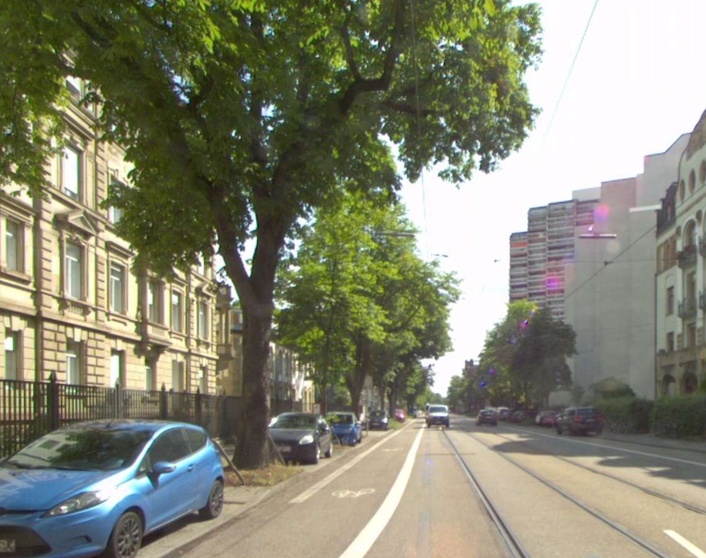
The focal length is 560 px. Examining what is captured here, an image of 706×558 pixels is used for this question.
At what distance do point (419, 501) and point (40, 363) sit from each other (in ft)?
57.9

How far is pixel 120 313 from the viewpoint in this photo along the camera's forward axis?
2865cm

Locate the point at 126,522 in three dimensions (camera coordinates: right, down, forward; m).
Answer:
(-2.40, 2.62, 6.22)

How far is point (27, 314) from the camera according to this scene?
2209cm

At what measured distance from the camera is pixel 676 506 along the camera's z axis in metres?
7.89

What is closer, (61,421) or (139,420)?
(61,421)

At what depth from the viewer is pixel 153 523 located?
21.7 ft

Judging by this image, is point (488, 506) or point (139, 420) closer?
point (488, 506)

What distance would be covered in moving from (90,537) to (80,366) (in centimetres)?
2094

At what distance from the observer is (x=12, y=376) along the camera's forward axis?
2160 cm

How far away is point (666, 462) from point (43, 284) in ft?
72.7

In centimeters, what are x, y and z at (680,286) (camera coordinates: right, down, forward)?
(2305, 13, 3709)

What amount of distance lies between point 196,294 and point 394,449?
18623mm

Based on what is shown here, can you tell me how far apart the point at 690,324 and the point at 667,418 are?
44.2ft

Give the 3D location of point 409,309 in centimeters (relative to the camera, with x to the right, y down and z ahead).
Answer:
(297, 151, 2852)

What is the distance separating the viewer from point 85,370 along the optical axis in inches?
980

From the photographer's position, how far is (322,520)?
8361mm

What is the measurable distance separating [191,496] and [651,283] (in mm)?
49784

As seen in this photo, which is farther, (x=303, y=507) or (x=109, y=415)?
(x=109, y=415)

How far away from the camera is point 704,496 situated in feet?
28.6

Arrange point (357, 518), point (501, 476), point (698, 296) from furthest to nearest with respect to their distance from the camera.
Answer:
1. point (698, 296)
2. point (501, 476)
3. point (357, 518)

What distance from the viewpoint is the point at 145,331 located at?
29.7 metres

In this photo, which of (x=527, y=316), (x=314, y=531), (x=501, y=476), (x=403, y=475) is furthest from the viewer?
(x=527, y=316)
